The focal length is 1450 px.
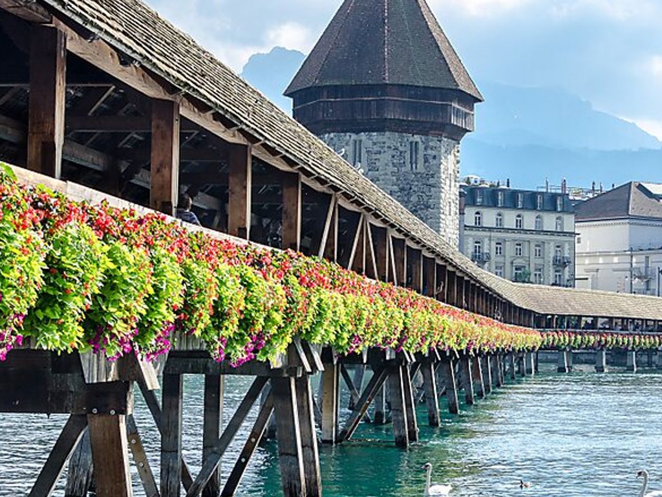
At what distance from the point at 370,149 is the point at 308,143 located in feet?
145

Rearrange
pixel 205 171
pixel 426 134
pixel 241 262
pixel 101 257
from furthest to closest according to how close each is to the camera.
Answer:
1. pixel 426 134
2. pixel 205 171
3. pixel 241 262
4. pixel 101 257

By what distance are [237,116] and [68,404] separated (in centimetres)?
400

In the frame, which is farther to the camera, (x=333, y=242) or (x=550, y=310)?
(x=550, y=310)

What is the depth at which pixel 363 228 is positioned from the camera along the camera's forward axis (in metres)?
21.8

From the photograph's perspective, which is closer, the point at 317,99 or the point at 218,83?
the point at 218,83

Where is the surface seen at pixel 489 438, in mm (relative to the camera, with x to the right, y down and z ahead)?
(3348, 4019, 30697)

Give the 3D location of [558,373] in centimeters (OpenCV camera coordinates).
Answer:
(1156, 637, 7378)

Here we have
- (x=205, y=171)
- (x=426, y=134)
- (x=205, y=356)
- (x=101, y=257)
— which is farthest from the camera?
(x=426, y=134)

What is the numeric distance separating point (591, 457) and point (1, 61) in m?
18.2

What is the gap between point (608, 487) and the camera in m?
22.3

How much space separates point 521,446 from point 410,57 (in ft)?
135

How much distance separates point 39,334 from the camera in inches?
303

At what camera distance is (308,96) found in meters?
69.2

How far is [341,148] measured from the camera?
67.3m

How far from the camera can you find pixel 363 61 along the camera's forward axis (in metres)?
67.8

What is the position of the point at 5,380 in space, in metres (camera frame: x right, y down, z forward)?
(-2.28, 0.92, 10.12)

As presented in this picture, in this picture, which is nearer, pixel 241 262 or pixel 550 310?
pixel 241 262

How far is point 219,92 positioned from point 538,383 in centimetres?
4820

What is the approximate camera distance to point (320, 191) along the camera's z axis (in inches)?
710

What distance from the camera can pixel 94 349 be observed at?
8.79 m

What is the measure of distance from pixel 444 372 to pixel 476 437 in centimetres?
800

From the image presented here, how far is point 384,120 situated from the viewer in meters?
66.9
